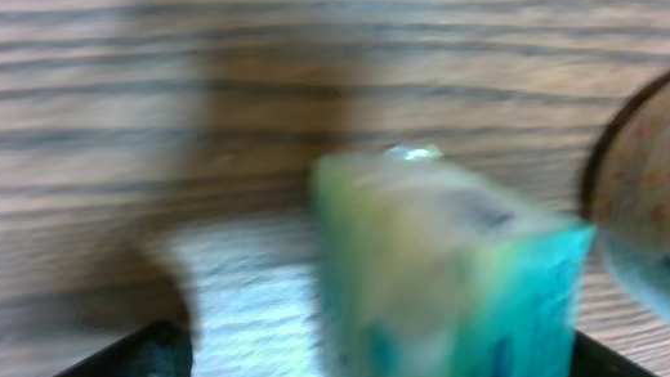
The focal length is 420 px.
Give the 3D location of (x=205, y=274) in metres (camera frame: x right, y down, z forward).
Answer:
(-0.029, 0.020, 0.097)

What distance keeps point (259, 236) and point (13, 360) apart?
0.202 ft

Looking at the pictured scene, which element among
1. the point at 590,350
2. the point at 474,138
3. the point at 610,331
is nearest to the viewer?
the point at 590,350

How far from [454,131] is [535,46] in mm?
26

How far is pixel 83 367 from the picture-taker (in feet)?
0.24

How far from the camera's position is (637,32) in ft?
0.30

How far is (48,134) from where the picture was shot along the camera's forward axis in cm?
8.4

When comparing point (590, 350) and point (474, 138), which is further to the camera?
point (474, 138)

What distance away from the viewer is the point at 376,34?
0.281 feet

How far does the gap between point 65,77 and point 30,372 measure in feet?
0.22

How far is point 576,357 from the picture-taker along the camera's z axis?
0.254ft

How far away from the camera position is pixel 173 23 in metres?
0.08

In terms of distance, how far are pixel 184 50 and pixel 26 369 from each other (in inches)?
3.19

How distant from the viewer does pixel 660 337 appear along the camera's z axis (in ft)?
0.41

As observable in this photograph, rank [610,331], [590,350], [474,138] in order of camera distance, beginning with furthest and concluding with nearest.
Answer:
[610,331]
[474,138]
[590,350]

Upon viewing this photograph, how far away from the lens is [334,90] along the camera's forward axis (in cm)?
8.8

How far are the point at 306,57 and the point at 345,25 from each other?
0.01 metres

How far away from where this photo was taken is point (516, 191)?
0.331ft

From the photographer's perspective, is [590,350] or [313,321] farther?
[313,321]

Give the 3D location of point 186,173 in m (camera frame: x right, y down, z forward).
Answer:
(-0.031, -0.003, 0.090)

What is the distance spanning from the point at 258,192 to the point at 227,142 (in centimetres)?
1.3

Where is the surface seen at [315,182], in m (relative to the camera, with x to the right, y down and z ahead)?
(-0.004, -0.001, 0.094)
